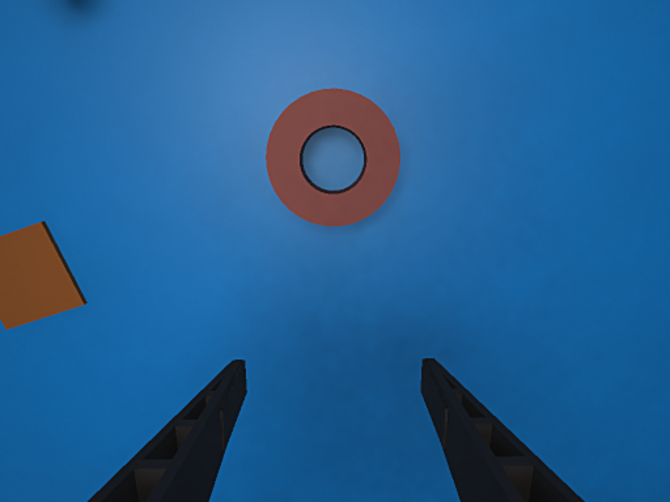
**From the camera, how far is the tile near [34, 277]? In inches, please. Answer in JSON.**
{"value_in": 8.4}

**From the camera, how far is point [148, 157]? In inches, please. Answer in JSON.**
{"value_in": 7.9}

**From the camera, how far is point [571, 4]? In inches, please. Answer in JSON.**
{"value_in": 7.2}

**From the camera, how far is point [538, 378]? In inches, please. Answer in JSON.**
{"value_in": 9.2}

**From the camera, how far is point [244, 246]? In inches, please. Answer in JSON.**
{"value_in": 8.4}

